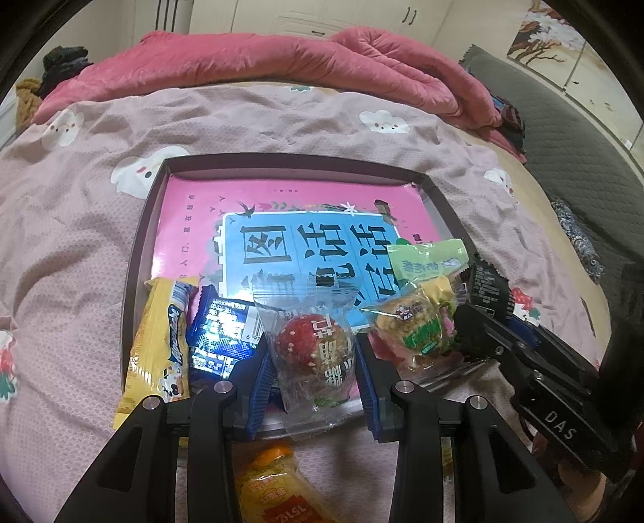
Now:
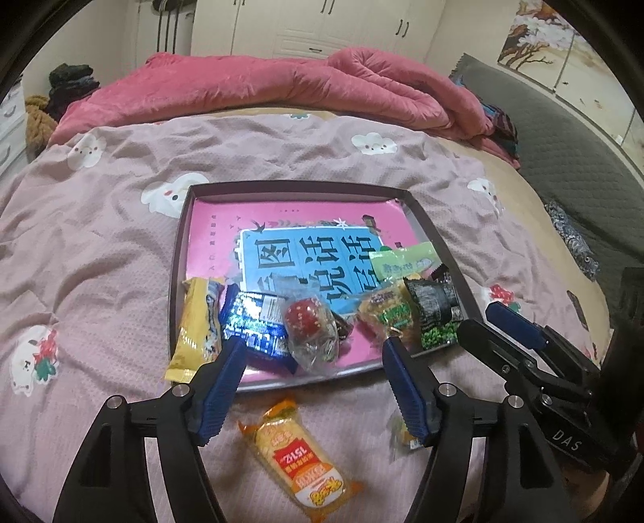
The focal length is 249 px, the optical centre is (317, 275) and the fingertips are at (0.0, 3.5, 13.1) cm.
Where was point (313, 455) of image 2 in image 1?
[314, 513]
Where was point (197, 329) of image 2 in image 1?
[153, 357]
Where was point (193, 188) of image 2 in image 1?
[168, 161]
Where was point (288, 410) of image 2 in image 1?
[283, 460]
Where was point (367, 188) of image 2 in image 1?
[380, 168]
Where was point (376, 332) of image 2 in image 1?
[400, 357]
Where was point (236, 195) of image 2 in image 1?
[221, 170]
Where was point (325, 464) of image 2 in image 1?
[328, 520]
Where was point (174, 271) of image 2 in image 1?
[132, 267]
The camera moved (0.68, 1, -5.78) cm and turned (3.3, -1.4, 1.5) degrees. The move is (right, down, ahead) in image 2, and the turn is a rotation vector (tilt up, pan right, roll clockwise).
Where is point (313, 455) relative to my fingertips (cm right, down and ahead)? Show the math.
Match in image 1: (314, 513)
Lens distortion: too large to triangulate
Estimated depth ≈ 13.9 cm
Right of the camera ≈ -0.2 cm
Down from the camera ≈ 12.5 cm
From the fingertips = (right, down, depth) − fingertips = (-0.2, 12.5, 13.9) − (0.0, 3.5, 13.1) = (-0.2, 9.0, 0.8) cm
Between the fingers? no
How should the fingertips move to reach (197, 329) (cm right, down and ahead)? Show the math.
Match in image 1: (153, 357)
Lens distortion: too large to triangulate
Estimated depth ≈ 14.8 cm
Right of the camera ≈ -7.9 cm
Down from the camera ≈ 3.6 cm
From the fingertips = (right, down, depth) − fingertips = (-7.9, 3.6, 14.8) − (0.0, 3.5, 13.1) = (-7.9, 0.1, 1.7) cm
Between the fingers? no
